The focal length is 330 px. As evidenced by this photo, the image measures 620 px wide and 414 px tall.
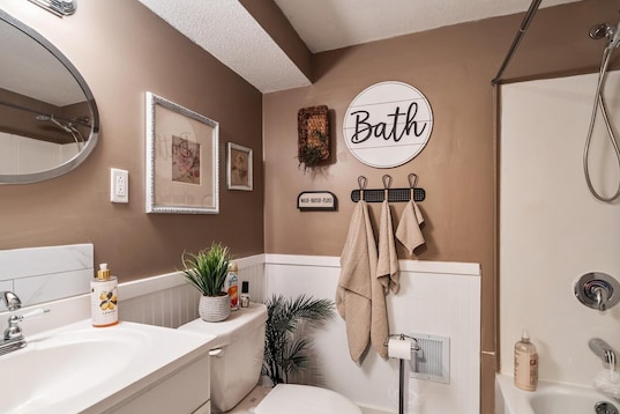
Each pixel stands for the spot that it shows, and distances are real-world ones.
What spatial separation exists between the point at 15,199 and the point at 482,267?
2.04m

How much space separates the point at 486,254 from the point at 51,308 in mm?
1953

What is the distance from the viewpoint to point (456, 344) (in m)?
1.83

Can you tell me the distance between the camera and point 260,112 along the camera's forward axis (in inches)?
88.1

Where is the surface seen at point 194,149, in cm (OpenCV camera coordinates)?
(-57, -28, 157)

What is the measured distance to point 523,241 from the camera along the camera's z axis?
5.69 feet

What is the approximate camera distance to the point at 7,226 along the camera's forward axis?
85 cm

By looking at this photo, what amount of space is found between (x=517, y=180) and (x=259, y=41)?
1.49m

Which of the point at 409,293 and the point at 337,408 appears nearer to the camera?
the point at 337,408

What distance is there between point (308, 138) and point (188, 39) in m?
0.85

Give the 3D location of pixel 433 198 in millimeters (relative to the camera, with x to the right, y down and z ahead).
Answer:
(697, -46, 1913)

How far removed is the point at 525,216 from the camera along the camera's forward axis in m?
1.74

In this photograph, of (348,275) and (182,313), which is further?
(348,275)

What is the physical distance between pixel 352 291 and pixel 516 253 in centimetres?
87

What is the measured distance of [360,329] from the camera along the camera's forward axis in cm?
190

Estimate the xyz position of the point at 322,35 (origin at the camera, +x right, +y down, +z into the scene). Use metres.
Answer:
(0.07, -1.01, 1.98)

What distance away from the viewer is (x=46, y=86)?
96cm

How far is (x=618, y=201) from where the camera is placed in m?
1.60

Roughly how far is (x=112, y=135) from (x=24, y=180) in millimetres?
352

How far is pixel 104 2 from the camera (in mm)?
1164

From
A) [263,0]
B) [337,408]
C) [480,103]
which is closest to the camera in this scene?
[337,408]

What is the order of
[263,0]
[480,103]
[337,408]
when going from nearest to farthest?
[337,408] < [263,0] < [480,103]

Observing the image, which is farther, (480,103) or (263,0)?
(480,103)
